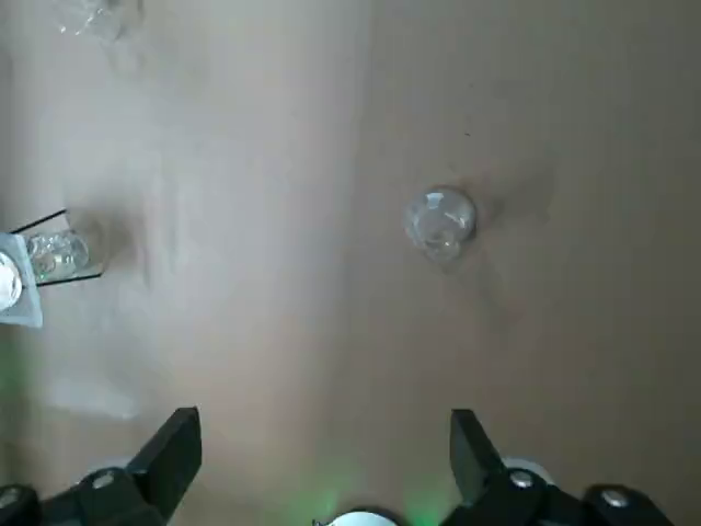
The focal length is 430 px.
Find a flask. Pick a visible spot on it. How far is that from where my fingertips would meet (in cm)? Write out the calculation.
Where the fingertips would meet: at (328, 413), depth ≈ 15.6 cm
Flask: at (441, 220), depth ≈ 56.7 cm
Forward = object depth - fingertip depth = 56.7 - 15.6 = 41.1 cm
Right of the fingertips ≈ 12.9 cm
Down from the fingertips ≈ -11.3 cm
Distance = sqrt(forward^2 + right^2 + down^2) = sqrt(41.1^2 + 12.9^2 + (-11.3)^2) = 44.5 cm
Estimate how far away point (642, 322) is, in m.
0.56
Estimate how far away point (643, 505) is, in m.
0.09
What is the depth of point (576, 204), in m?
0.53
